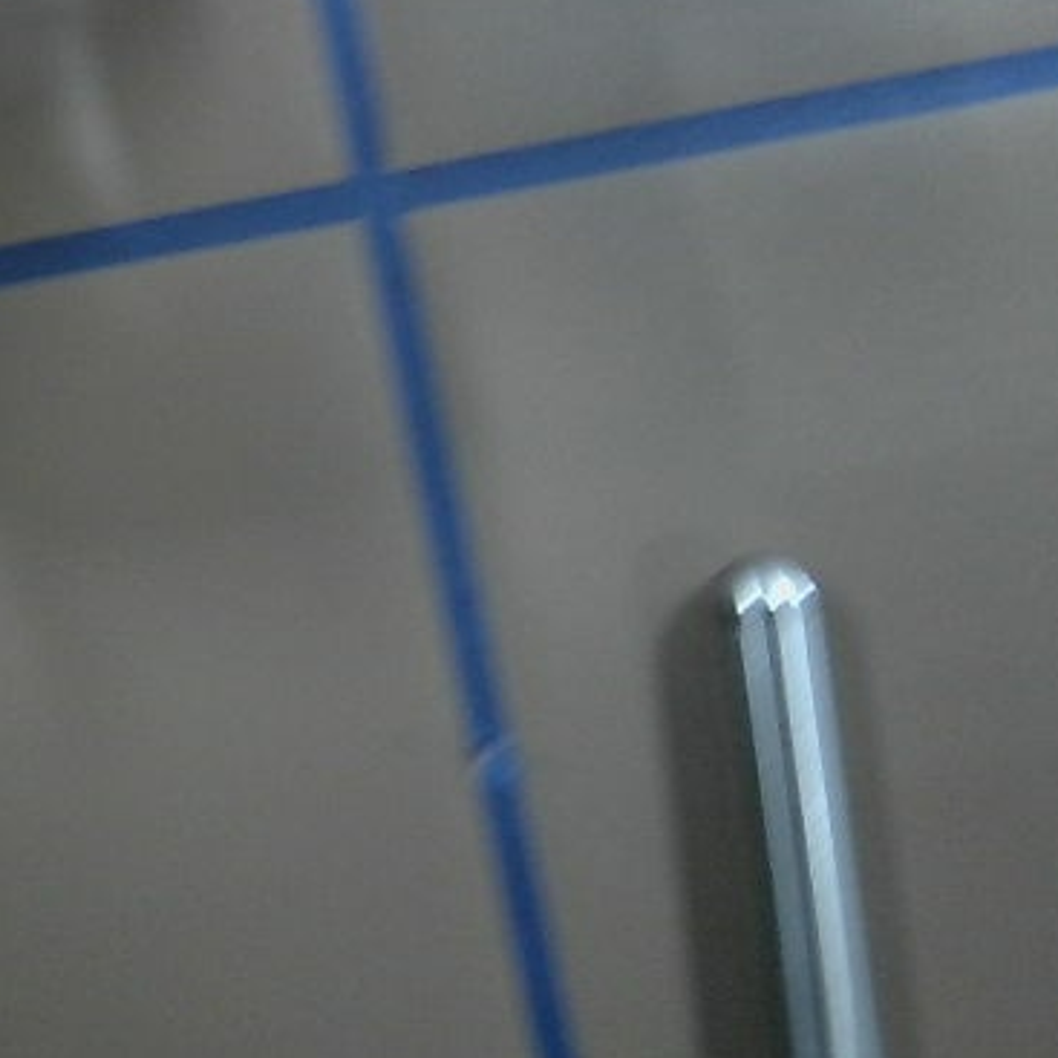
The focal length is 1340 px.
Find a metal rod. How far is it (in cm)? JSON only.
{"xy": [776, 606], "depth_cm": 30.0}
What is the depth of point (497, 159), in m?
0.305
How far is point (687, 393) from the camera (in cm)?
30.4
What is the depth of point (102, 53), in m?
0.309
